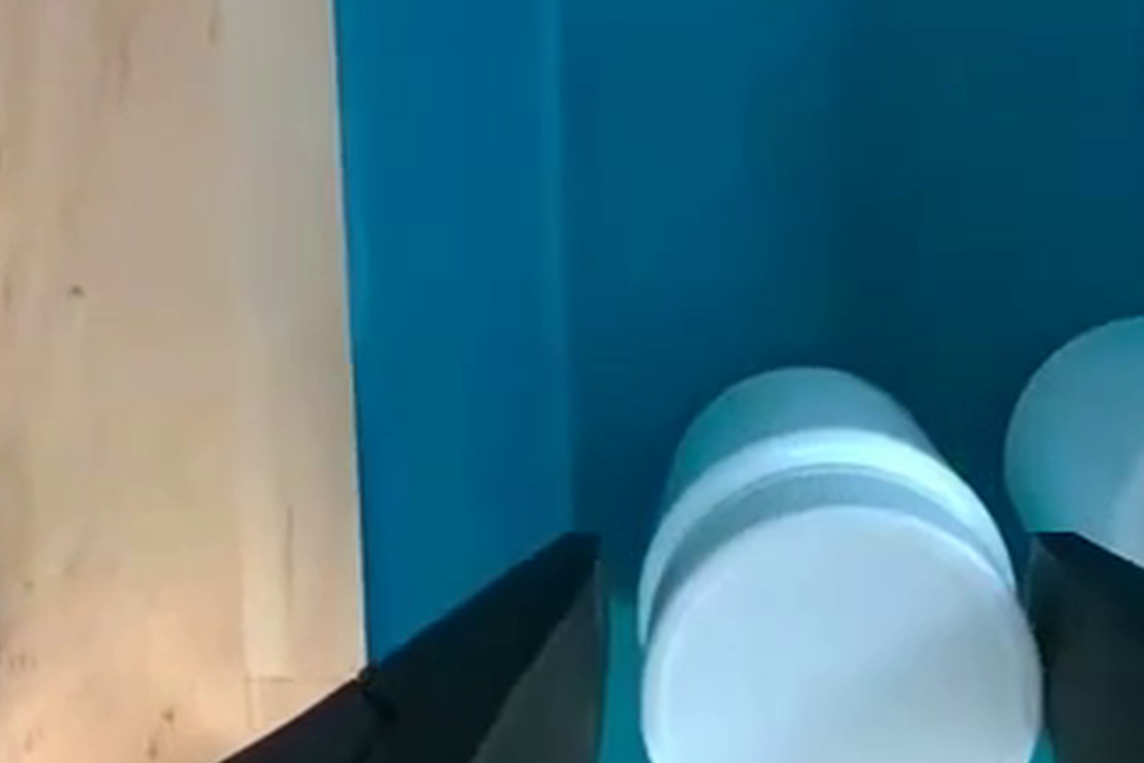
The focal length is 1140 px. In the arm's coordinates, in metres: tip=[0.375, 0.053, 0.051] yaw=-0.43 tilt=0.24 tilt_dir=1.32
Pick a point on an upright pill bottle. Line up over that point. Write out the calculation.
Upright pill bottle: at (830, 617)
Where the gripper would land: (845, 597)
Error right in the image ≈ -0.002 m
Error up in the image ≈ 0.001 m
Image right, in the arm's axes = (cos(yaw), sin(yaw)) = (cos(-0.43), sin(-0.43)) = (0.909, -0.417)
Image up, in the arm's axes = (-sin(yaw), cos(yaw)) = (0.417, 0.909)
Move = error right × image right + error up × image up = -0.002 × (0.909, -0.417) + 0.001 × (0.417, 0.909) = (-0.001, 0.002) m
New position = tip + move = (0.375, 0.053) + (-0.001, 0.002) = (0.374, 0.055) m
Length of the move = √((-0.001)² + 0.002²) = 0.002 m
Already lined up (within 0.02 m)? 0.002 < 0.02, so yes
